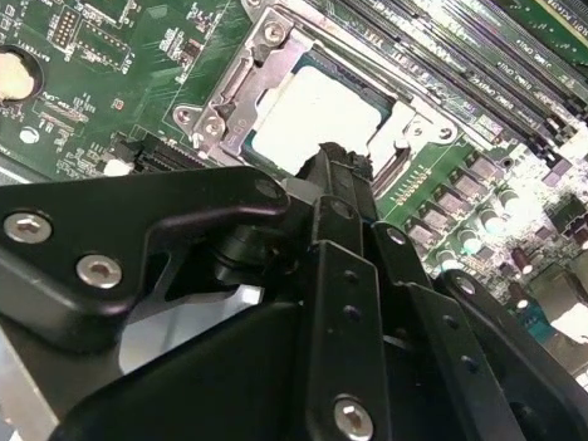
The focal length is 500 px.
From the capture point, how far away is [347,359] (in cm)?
7.3

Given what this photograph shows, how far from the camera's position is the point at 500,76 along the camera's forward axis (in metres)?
0.19

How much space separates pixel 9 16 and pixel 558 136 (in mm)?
217

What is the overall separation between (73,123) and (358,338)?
180mm

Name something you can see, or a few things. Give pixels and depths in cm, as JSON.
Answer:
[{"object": "cpu", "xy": [313, 116], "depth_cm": 19.7}, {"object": "cover", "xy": [236, 91], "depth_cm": 19.5}]

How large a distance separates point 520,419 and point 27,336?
0.291ft

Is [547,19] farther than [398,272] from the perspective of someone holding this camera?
Yes

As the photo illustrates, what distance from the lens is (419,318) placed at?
0.304 ft

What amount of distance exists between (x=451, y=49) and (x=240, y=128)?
0.288ft

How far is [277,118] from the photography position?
0.20 meters

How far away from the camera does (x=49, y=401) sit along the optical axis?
6.2cm

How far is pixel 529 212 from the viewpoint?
0.23 m

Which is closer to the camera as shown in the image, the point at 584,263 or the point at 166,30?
the point at 166,30

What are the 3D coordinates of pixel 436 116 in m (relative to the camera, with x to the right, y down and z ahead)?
(0.058, -0.043, 0.201)

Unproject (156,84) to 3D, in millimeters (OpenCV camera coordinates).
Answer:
(-56, -55, 201)

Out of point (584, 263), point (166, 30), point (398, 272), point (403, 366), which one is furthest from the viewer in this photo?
point (584, 263)

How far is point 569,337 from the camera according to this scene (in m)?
0.24

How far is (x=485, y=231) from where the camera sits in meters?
0.23
